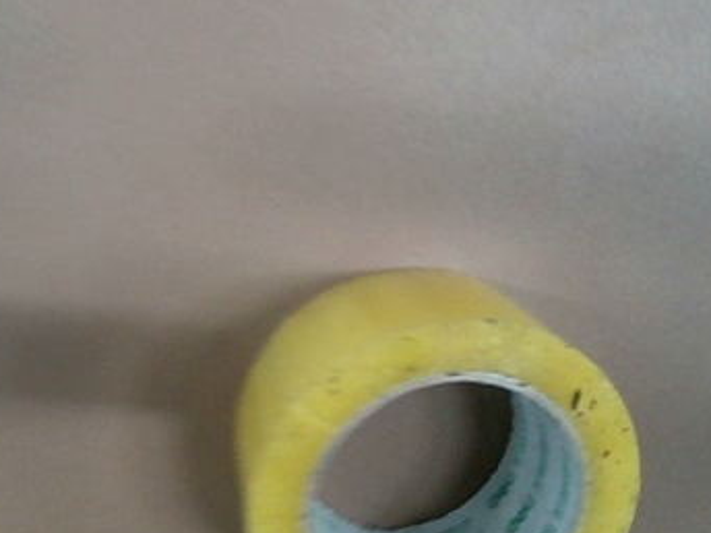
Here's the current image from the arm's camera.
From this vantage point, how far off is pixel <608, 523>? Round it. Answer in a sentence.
Pixel <608, 523> lies at roughly 9 in from the camera.
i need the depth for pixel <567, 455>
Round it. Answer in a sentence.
Pixel <567, 455> is at a depth of 9 in.
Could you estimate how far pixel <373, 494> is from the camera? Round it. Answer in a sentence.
The camera's distance to pixel <373, 494> comes out to 10 in.
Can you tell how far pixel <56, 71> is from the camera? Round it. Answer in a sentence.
Pixel <56, 71> appears at a camera distance of 8 in.
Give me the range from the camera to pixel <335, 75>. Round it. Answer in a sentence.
The z-distance from the camera to pixel <335, 75> is 9 in.
